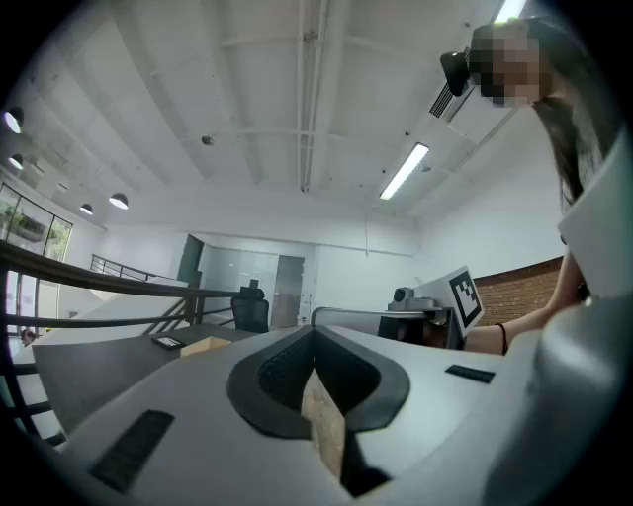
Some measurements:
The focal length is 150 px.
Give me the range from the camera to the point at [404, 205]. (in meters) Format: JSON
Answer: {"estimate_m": 3.328}
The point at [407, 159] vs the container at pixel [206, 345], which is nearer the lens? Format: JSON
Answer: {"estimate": "container at pixel [206, 345]"}
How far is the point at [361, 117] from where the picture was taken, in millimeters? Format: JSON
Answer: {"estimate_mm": 1734}
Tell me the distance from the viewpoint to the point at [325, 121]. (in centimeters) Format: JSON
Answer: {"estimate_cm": 169.9}
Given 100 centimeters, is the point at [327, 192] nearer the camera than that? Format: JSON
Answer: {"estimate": false}
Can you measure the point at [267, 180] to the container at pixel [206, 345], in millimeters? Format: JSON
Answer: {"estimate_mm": 3638}
